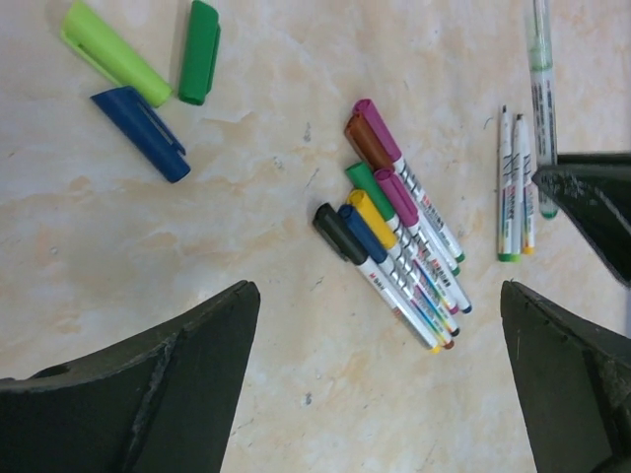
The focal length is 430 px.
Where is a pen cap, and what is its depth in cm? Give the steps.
Location: (119, 102)
Edges: (132, 141), (158, 117)
Size in pixels = √((158 - 132)² + (141 - 117)²) = 35 px
Physical size ≈ 1.4 cm
Depth = focal length · physical size / size in pixels = 430 · 1.4 / 35 = 17.2 cm
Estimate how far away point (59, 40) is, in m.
0.153
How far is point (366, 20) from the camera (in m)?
0.258
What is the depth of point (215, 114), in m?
0.194
